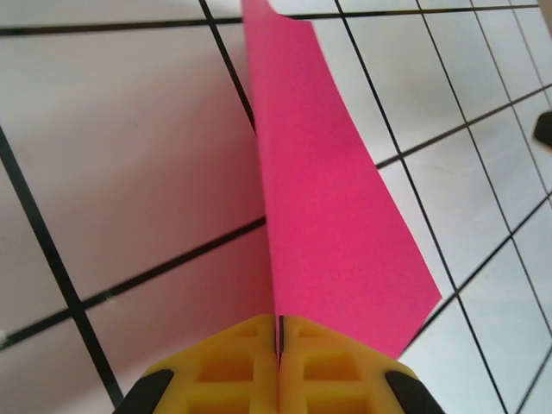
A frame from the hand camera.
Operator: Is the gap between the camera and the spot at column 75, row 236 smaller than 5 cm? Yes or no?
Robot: No
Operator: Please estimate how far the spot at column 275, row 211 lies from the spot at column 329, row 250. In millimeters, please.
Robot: I get 37 mm.
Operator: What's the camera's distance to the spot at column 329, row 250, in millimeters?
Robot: It's 178 mm away.
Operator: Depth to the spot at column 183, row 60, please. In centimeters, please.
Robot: 15 cm.
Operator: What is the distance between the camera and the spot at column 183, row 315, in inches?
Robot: Approximately 5 in.
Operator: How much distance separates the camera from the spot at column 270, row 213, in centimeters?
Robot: Estimated at 16 cm.
